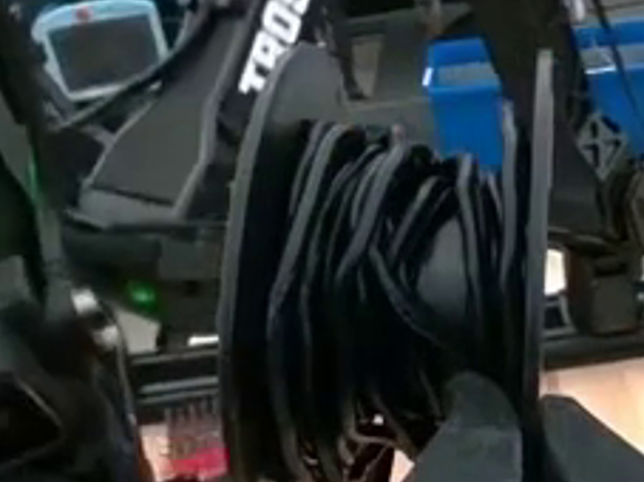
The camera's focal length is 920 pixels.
Tell me how far it is between the spot at pixel (117, 154) and the spot at pixel (375, 384). Answer in centimetres. Just the number.
=> 26.2
Along the viewing direction, how far away is the spot at pixel (375, 384)? Answer in centimetres. Just the number.
=> 12.7
Order the spot at pixel (165, 171) and the spot at pixel (327, 137) by distance to the camera: which is closest?
=> spot at pixel (327, 137)
What distance is the spot at pixel (117, 154) from the camera at? Answer in centimetres. Just the number.
=> 36.9
Which one is farther, camera-wise: the spot at pixel (469, 350) or the spot at pixel (625, 194)?
=> spot at pixel (625, 194)
Where along the depth axis is the spot at pixel (265, 253), counting from the camera? Answer in centimetres. Just the number.
=> 12.8
